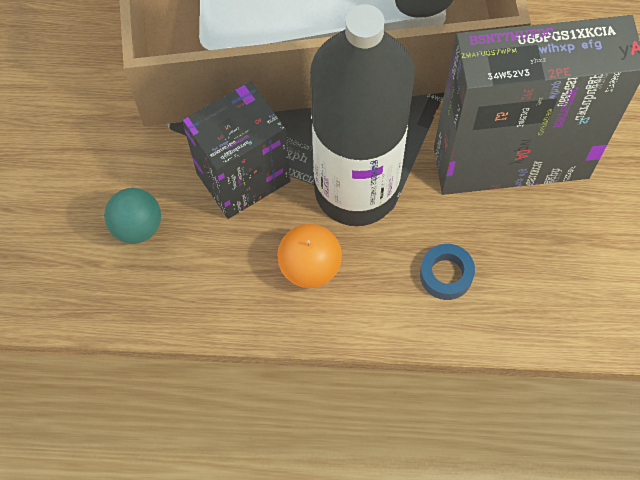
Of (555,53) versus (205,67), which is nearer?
(555,53)

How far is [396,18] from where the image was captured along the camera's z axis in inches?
44.09

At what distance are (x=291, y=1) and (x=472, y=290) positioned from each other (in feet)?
1.215

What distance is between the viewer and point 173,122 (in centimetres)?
114.9

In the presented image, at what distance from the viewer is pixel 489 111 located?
953 mm

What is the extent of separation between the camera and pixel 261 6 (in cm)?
116.8

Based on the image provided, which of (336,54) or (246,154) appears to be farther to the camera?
(246,154)

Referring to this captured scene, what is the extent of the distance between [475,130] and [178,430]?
0.852 metres

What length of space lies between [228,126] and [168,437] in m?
0.768

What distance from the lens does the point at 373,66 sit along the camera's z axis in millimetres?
856

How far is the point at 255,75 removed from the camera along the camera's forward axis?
3.542ft

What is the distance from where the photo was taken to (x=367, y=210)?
3.503ft

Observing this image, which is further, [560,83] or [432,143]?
[432,143]

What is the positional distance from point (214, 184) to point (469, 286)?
0.272 meters

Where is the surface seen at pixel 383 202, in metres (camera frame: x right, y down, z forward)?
(0.063, -0.037, 1.067)

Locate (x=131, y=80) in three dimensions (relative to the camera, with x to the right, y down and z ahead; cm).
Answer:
(-18.6, -15.8, 106.0)

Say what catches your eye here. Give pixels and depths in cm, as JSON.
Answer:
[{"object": "ball", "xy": [132, 215], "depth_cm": 105.2}]

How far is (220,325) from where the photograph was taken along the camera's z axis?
3.496 feet
